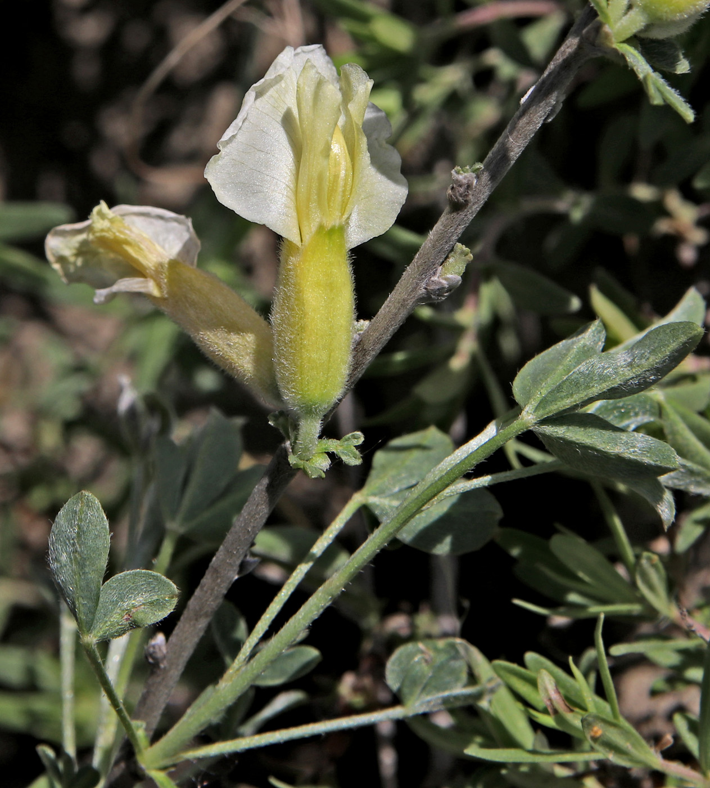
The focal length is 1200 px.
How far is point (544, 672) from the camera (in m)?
0.081
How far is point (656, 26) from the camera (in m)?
0.070
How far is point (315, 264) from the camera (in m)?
0.073
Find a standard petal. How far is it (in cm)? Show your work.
Location: (266, 147)
Opposite edges: (247, 219), (293, 49)
Size in pixels = √((293 - 247)² + (219 - 49)²) = 176 px
Actual size ≈ 1.1 cm
Depth = focal length × actual size / size in pixels = 1200 × 1.1 / 176 = 7.5 cm
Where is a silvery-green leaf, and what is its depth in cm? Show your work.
Location: (621, 370)
Opposite edges: (533, 413), (701, 331)
Size in pixels = √((701 - 533)² + (413 - 331)²) = 187 px
Actual size ≈ 1.1 cm
Depth = focal length × actual size / size in pixels = 1200 × 1.1 / 187 = 7.1 cm
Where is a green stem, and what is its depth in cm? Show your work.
Location: (328, 591)
Opposite edges: (148, 768), (526, 421)
Size in pixels = √((526 - 148)² + (768 - 421)²) = 513 px
Actual size ≈ 3.2 cm
Depth = focal length × actual size / size in pixels = 1200 × 3.2 / 513 = 7.5 cm
